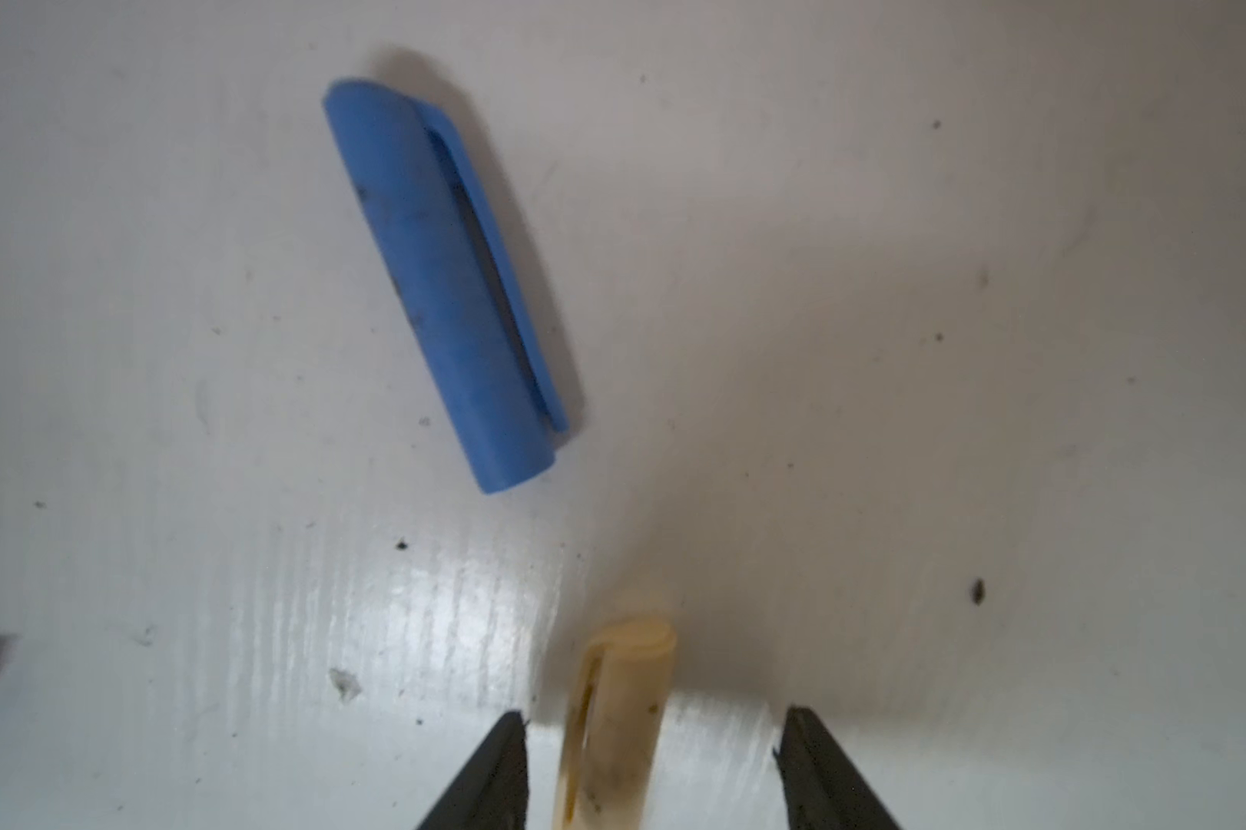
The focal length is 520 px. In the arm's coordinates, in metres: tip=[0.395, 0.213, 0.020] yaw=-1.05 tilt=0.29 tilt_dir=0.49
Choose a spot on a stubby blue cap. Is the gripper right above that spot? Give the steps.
Stubby blue cap: at (450, 286)
Spot straight below the gripper: (650, 741)
Offset right in the picture ≈ -0.029 m
Offset up in the picture ≈ 0.074 m
Picture right, in the arm's axes = (cos(yaw), sin(yaw)) = (cos(-1.05), sin(-1.05)) = (0.498, -0.867)
Picture up, in the arm's axes = (-sin(yaw), cos(yaw)) = (0.867, 0.498)
Move = offset right * picture right + offset up * picture up = -0.029 * (0.498, -0.867) + 0.074 * (0.867, 0.498) = (0.050, 0.062) m
Target = tip + move = (0.395, 0.213) + (0.050, 0.062) = (0.445, 0.275) m
Distance to move = sqrt(0.050^2 + 0.062^2) = 0.080 m
Lined up (within 0.02 m)? 0.080 >= 0.02, so no
